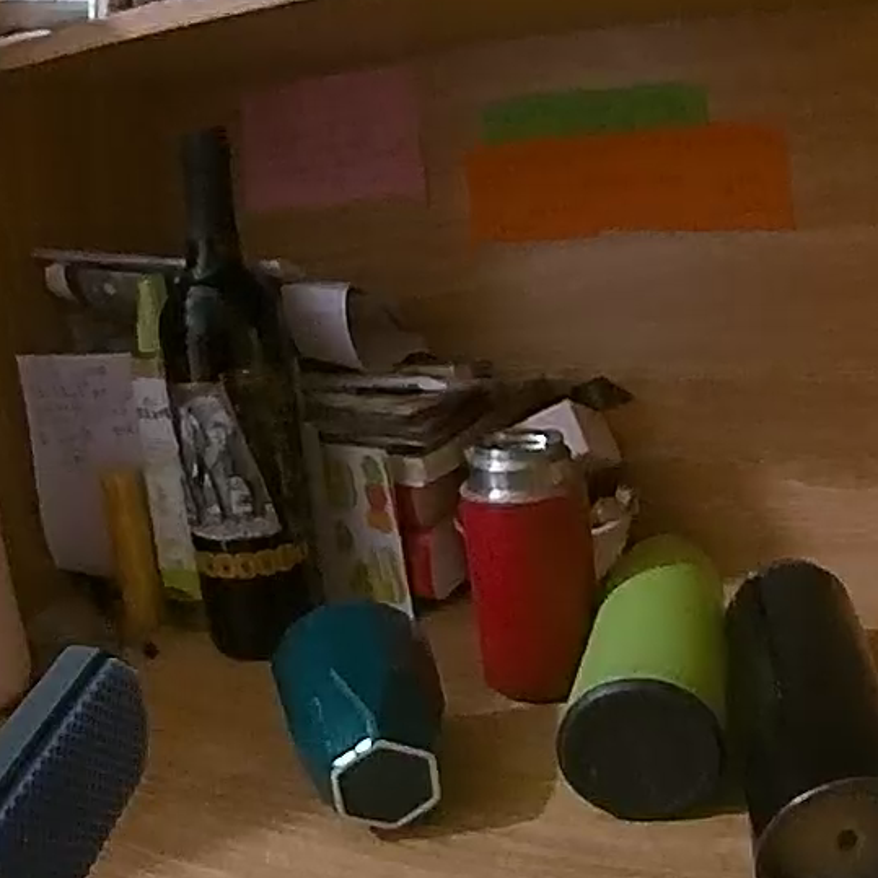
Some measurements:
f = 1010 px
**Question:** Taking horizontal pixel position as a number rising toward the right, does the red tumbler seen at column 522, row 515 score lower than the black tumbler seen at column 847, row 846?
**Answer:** Yes

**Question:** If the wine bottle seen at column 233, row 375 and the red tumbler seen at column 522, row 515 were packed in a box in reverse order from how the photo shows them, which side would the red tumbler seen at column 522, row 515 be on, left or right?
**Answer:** Left

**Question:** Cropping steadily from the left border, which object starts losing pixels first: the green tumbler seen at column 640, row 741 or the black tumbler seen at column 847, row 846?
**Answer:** The green tumbler

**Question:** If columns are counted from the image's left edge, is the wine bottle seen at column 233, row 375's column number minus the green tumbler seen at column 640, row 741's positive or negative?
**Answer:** Negative

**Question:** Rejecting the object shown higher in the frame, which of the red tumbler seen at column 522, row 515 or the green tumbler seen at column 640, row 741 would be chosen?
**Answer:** The green tumbler

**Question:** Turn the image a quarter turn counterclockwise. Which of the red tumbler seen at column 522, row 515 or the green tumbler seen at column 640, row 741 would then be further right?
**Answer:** The green tumbler

